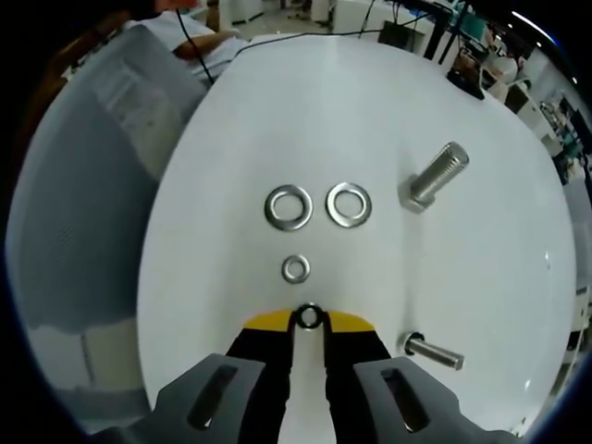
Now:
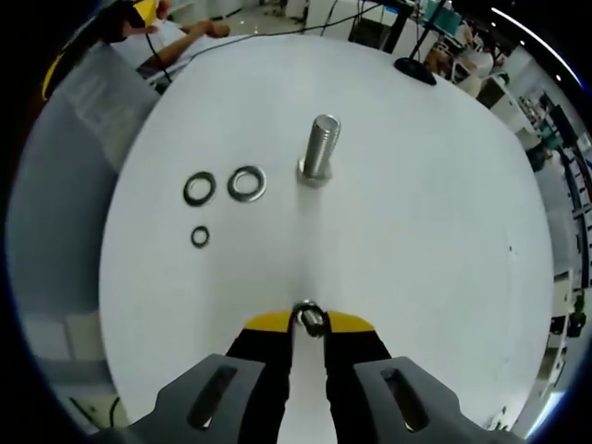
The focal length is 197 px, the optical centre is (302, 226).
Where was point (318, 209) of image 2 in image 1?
[418, 237]
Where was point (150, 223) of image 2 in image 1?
[211, 248]
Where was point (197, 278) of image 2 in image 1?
hidden
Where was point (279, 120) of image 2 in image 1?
[364, 131]
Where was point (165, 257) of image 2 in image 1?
[237, 294]
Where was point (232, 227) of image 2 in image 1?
[332, 258]
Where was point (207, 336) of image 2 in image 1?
[296, 382]
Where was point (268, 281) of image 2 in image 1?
[373, 319]
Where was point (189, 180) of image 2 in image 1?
[265, 196]
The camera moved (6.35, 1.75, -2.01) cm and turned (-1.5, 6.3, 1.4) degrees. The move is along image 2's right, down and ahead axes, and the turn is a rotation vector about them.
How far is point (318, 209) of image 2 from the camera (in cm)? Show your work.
In image 1: (418, 237)
Lens distortion: too large to triangulate
Estimated depth ≈ 16.7 cm
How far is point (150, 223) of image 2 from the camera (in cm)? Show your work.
In image 1: (211, 248)
Lens distortion: too large to triangulate
Estimated depth ≈ 14.5 cm
